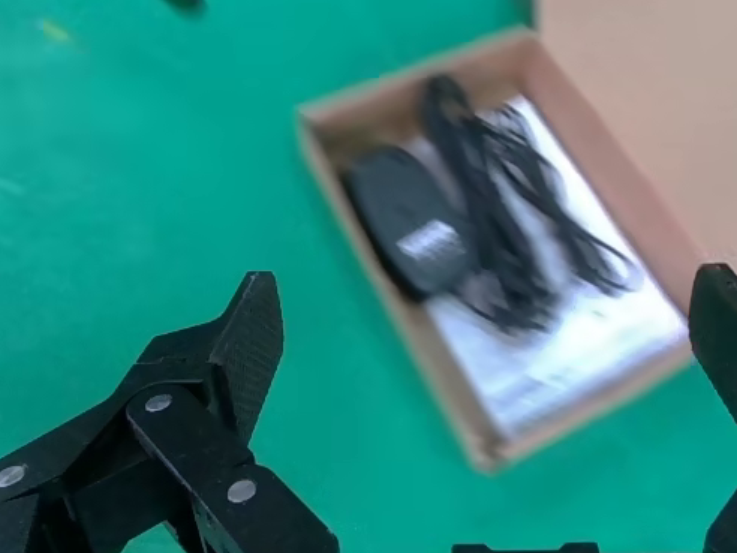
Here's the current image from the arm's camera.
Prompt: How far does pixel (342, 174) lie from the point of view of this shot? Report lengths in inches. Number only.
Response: 17.0

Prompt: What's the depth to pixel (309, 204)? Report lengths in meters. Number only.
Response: 0.441

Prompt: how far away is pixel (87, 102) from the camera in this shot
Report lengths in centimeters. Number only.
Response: 46.2

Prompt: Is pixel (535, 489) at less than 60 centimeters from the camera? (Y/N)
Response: Y

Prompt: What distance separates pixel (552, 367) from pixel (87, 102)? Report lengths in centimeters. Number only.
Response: 35.6

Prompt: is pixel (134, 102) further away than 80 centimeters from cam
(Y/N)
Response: N

